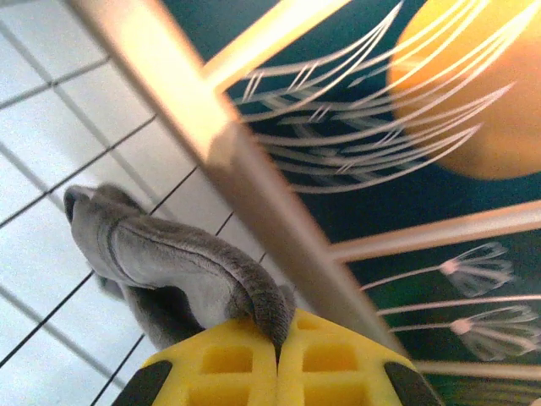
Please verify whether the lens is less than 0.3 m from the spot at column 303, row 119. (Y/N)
N

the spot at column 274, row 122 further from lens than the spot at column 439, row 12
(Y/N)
Y

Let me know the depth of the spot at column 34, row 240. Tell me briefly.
0.355 m, roughly.

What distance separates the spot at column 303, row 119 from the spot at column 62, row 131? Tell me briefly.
Around 0.304 m.

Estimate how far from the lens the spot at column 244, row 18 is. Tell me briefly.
Somewhere near 0.396 m.

